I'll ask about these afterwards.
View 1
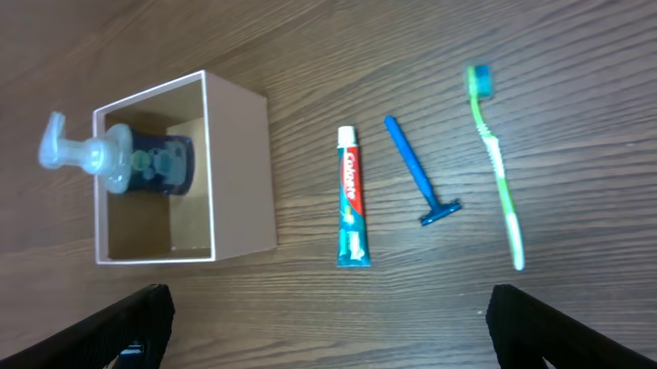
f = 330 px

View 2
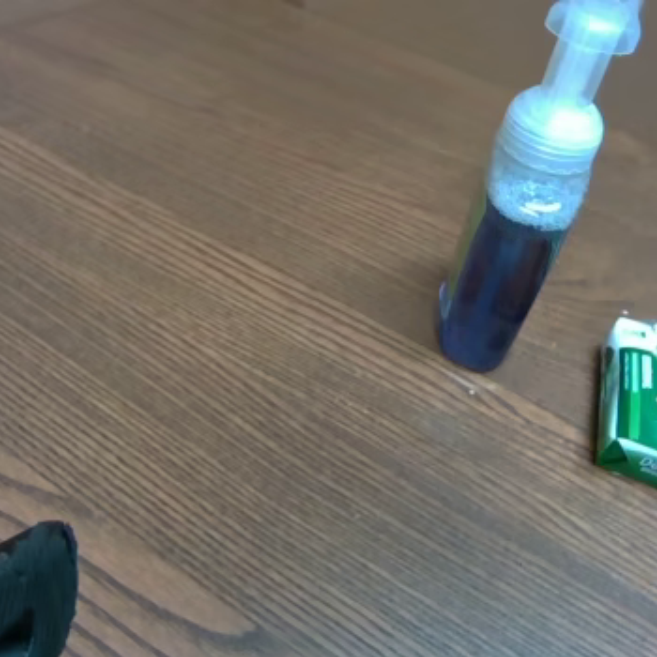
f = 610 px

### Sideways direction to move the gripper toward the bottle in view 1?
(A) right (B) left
B

